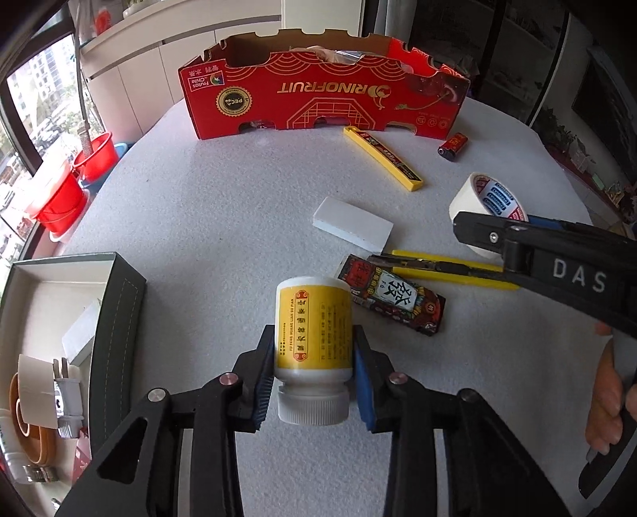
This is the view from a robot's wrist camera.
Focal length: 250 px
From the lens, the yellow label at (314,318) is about 0.095 m away.
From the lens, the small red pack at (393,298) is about 0.128 m away.
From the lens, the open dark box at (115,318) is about 0.101 m away.
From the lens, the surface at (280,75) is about 0.164 m away.
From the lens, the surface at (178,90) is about 0.788 m away.
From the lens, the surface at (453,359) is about 0.122 m away.
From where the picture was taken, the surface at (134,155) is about 0.210 m away.
